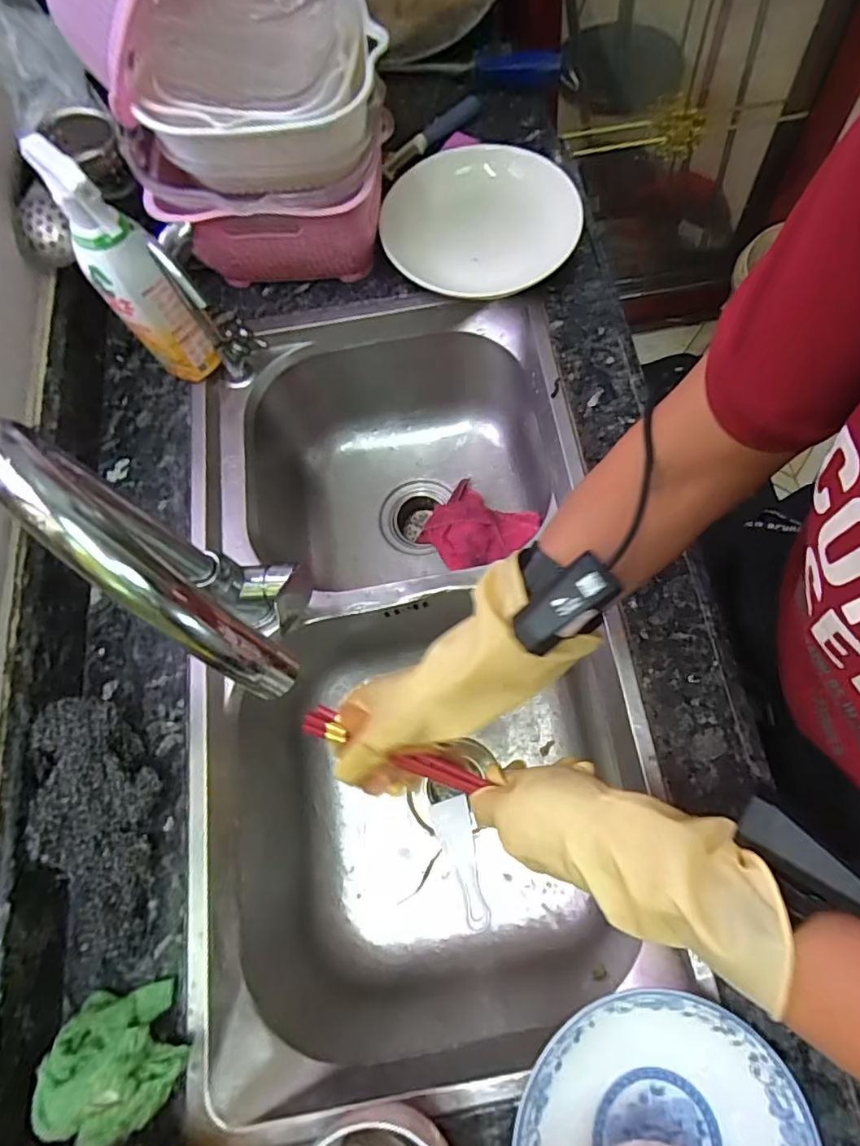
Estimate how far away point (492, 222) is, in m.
0.632
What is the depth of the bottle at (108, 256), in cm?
51.7
